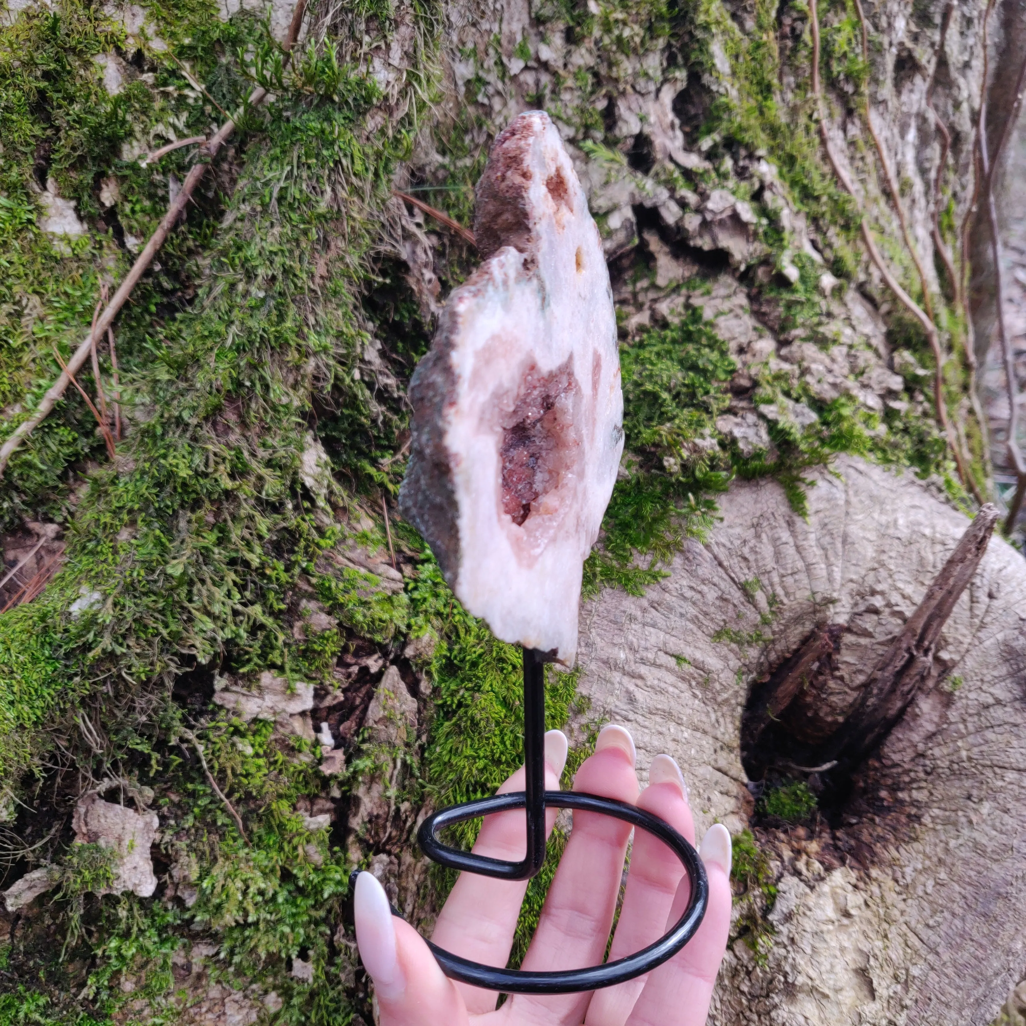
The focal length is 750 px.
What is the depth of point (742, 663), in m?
0.310
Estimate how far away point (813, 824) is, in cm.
30.5
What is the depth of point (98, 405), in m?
0.273
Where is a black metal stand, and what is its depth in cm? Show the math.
Position in the image: (535, 861)
Edges: (525, 648), (605, 984)
Size in pixels = √((605 − 525)² + (984 − 648)²) = 345 px
Real size ≈ 9.5 cm
Depth = focal length × real size / size in pixels = 750 × 9.5 / 345 = 20.7 cm
